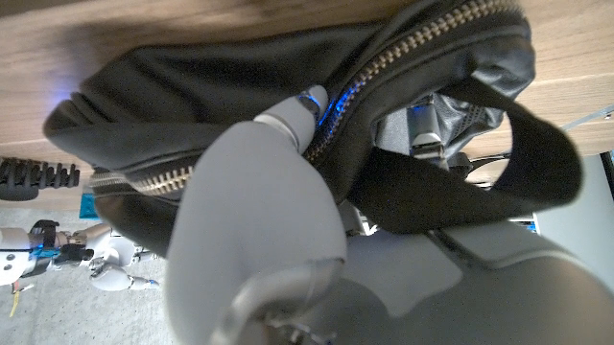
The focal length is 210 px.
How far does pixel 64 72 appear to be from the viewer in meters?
0.13

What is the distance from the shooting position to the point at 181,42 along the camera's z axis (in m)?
0.10

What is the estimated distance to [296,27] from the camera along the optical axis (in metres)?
0.10

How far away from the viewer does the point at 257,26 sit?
0.11 metres

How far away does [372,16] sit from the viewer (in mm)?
98

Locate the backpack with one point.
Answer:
(221, 96)

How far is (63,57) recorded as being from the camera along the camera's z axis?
0.12 m
